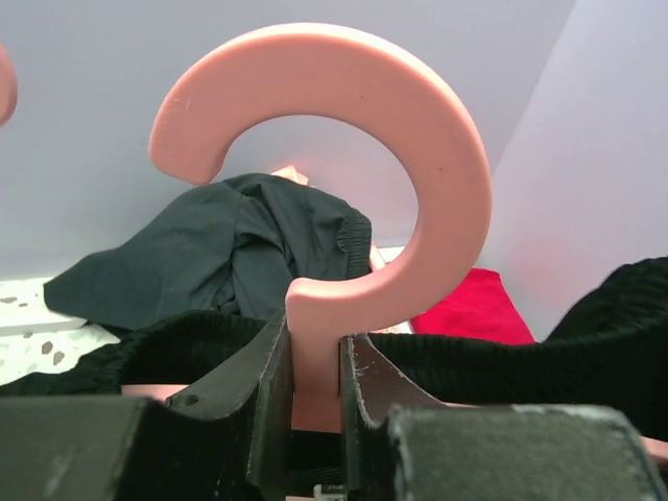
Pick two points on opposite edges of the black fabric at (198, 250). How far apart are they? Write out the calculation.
Physical size ~ 39.4 cm
Edge pixels: (82, 259), (369, 239)
Apparent size = sqrt((369 - 82)**2 + (259 - 239)**2) = 288 px
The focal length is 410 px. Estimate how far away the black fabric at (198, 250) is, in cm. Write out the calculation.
Distance = focal length * physical size / apparent size = 410 * 39.4 / 288 = 56.1 cm
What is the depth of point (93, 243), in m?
0.625
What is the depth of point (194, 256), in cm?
51.6
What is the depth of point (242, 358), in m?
0.096
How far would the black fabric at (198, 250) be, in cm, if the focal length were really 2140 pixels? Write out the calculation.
Distance = focal length * physical size / apparent size = 2140 * 39.4 / 288 = 292.8 cm
